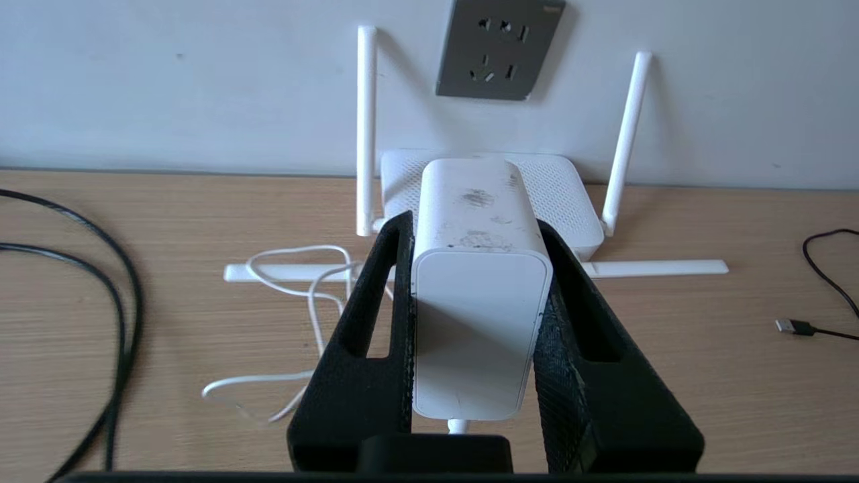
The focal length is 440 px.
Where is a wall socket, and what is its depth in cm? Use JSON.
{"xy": [499, 29], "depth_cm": 34.3}
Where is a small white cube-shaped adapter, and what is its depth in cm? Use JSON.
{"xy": [481, 265], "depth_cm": 9.2}
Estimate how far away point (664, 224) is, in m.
0.484
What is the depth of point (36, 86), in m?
0.330
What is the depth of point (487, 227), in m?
0.097
